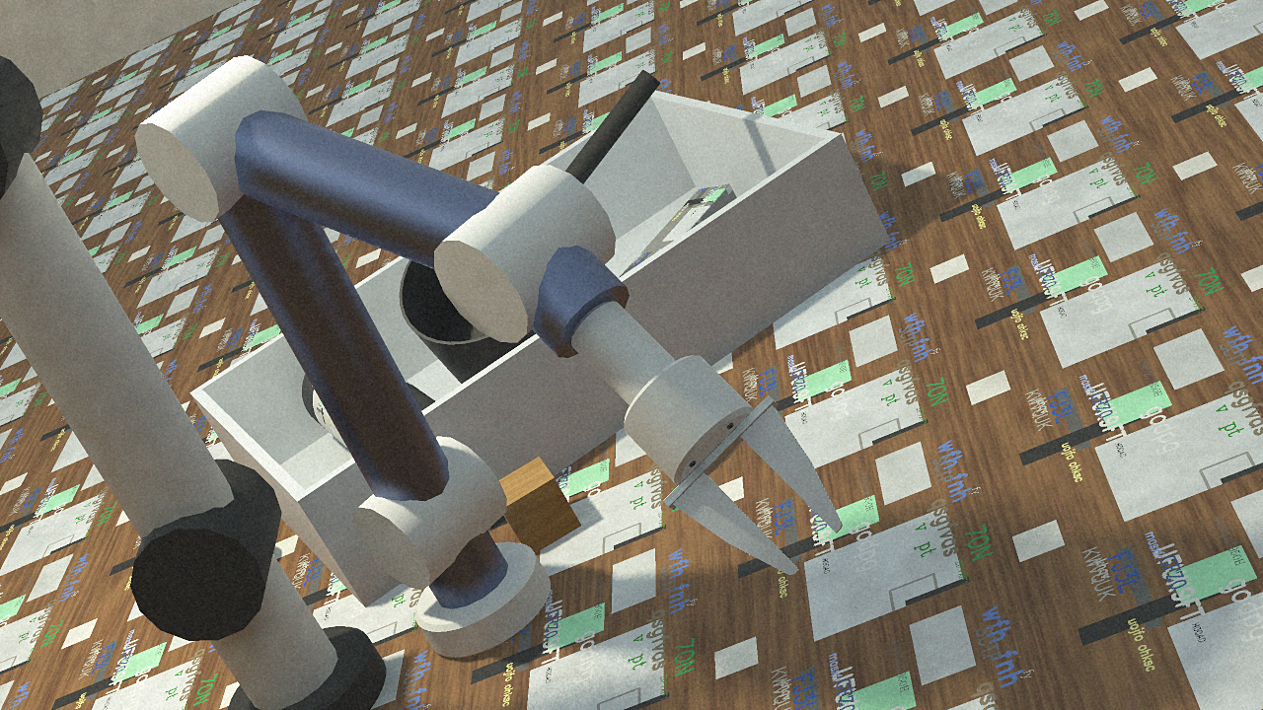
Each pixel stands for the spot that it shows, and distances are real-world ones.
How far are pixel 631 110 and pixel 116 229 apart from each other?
1554 mm

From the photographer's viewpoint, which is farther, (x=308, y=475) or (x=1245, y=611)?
(x=308, y=475)

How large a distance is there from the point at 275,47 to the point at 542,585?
2.44 metres

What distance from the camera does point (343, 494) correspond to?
1.75 m

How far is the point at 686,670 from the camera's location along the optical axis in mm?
1475

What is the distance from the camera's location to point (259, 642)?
1.59m

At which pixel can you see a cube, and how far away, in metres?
[537,506], 1.712 metres

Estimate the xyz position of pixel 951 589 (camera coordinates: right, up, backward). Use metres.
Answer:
(0.222, -0.163, -1.411)

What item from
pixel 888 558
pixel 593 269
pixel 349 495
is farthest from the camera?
pixel 349 495

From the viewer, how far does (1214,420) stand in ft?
4.72

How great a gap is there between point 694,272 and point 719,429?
57.8cm

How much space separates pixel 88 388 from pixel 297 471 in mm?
612

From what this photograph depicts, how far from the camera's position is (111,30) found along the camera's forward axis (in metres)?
4.46

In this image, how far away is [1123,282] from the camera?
166.3cm

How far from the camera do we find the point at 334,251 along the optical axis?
151.1 cm

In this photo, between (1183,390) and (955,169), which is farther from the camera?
(955,169)

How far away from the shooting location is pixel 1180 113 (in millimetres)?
1878

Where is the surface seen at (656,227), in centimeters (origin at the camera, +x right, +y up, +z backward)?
(2.7, 13.9, -221.7)
